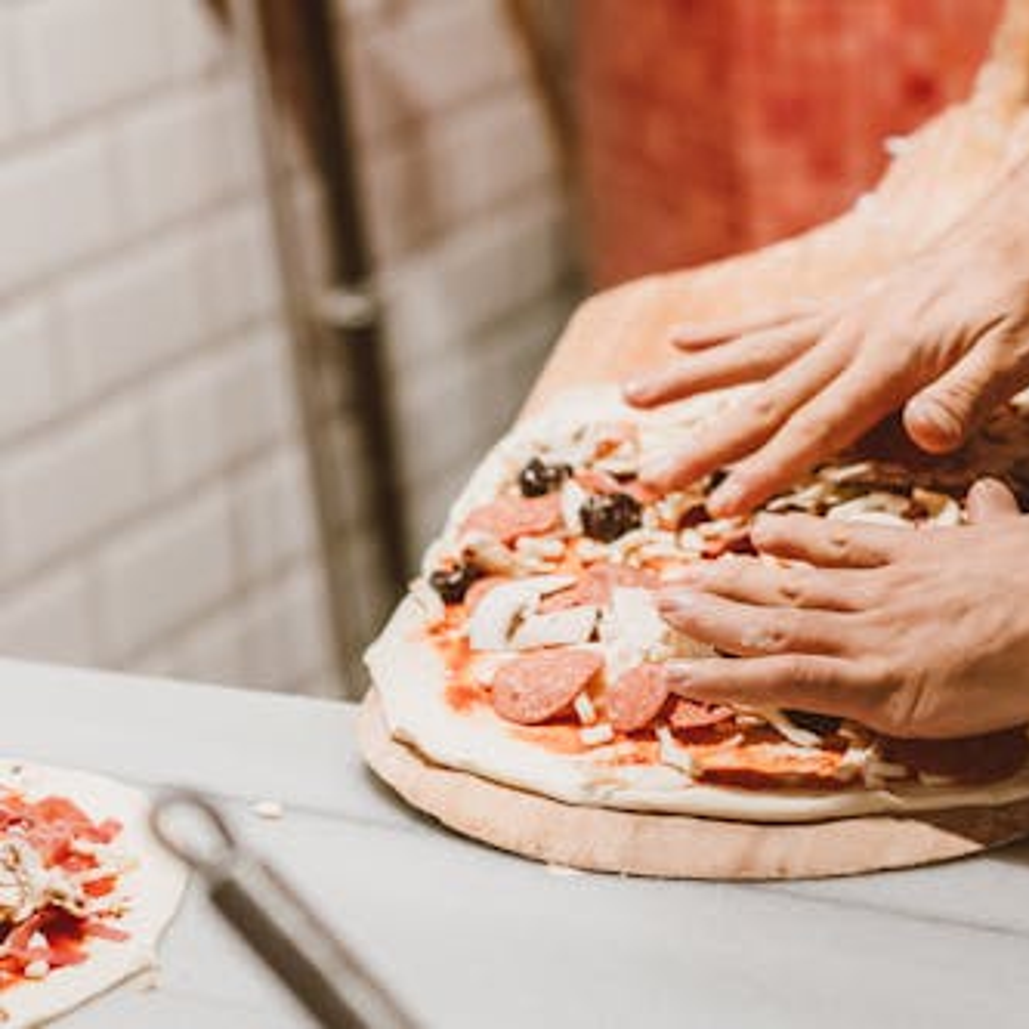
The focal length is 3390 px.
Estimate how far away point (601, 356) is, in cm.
154.5
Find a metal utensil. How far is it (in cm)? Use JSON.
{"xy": [276, 919], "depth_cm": 98.0}
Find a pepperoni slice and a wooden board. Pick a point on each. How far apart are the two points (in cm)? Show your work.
Pepperoni slice: pixel (962, 755), depth ≈ 119.8 cm
Wooden board: pixel (721, 835), depth ≈ 118.1 cm
Gap in the image plane ≈ 8.9 cm
Depth gap = 119.8 − 118.1 = 1.7 cm
Distance = √(gap in the image plane² + depth gap²) = √(8.9² + 1.7²) = 9.1 cm
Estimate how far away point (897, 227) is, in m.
1.587
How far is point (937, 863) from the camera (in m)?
1.177
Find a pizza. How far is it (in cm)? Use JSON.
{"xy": [601, 644], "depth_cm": 127.5}
